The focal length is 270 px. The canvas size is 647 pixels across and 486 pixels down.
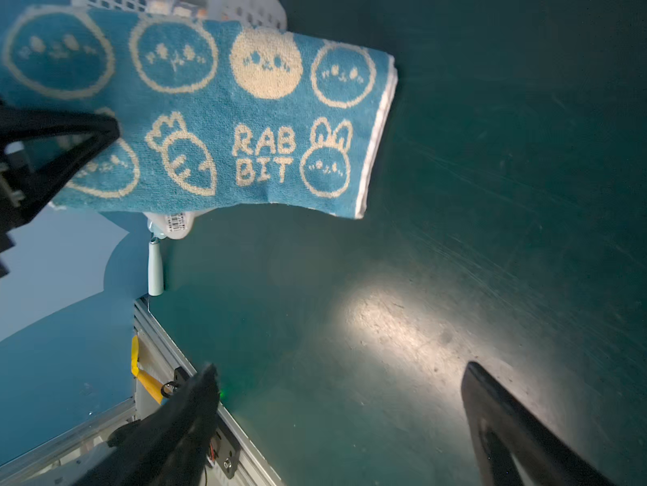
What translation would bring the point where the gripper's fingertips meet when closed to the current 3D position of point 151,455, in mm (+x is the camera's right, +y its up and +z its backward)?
(-42, -1, 30)

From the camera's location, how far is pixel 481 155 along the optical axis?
18.9 centimetres

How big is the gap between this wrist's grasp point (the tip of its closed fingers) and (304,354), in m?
0.250

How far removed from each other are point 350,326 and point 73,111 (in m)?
0.270

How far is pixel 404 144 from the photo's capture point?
22.1 cm

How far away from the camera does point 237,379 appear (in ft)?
1.434

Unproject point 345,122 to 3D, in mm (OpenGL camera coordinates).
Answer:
(19, 96, -226)

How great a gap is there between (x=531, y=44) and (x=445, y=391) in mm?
247

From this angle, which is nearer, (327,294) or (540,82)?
(540,82)

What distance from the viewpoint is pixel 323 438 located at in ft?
1.099

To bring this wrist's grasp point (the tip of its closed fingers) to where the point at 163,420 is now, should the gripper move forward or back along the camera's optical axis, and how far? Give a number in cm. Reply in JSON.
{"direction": "back", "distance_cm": 2.4}

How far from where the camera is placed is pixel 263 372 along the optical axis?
15.41 inches

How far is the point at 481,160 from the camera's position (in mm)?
189

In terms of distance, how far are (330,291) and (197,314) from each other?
304mm

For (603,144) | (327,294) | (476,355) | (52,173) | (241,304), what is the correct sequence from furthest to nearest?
1. (241,304)
2. (327,294)
3. (476,355)
4. (52,173)
5. (603,144)

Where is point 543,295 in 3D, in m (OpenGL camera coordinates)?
(0.149, -0.033, -0.180)

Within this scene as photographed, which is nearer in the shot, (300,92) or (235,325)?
(300,92)

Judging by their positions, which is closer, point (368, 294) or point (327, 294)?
point (368, 294)

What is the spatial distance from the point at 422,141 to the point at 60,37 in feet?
0.805

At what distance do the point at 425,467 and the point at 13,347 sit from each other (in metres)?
0.716

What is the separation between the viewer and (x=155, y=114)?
7.88 inches

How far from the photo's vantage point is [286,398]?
368 millimetres

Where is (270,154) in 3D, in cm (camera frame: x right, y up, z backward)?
(-4.6, 7.4, -23.8)

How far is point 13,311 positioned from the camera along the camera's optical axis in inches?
20.14

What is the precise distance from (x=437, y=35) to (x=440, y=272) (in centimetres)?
17.0

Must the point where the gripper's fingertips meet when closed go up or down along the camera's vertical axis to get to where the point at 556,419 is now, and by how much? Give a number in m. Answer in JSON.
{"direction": "down", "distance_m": 0.068}

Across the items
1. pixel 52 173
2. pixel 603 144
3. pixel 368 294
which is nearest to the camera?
pixel 603 144
